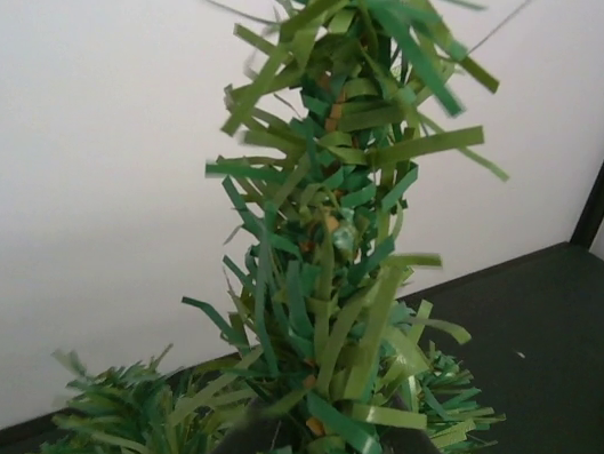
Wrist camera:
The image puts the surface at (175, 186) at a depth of 44 centimetres.
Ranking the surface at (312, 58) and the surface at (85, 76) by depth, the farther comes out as the surface at (85, 76).
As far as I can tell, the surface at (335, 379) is 8 centimetres from the camera.
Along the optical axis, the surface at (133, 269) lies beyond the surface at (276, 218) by 37 centimetres.
